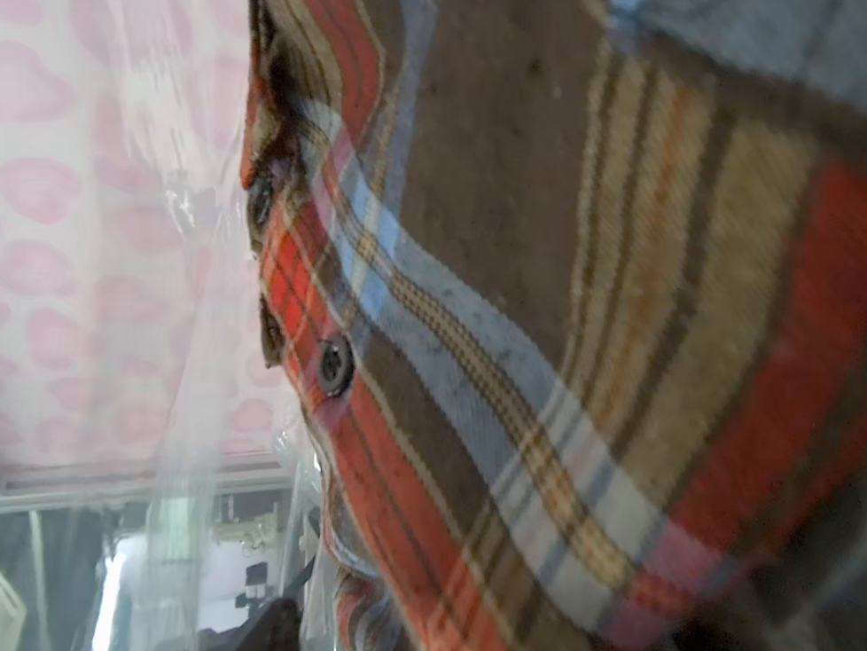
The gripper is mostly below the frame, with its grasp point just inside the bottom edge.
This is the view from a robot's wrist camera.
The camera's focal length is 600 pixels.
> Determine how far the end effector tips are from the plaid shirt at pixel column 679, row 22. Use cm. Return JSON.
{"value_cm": 8.6}
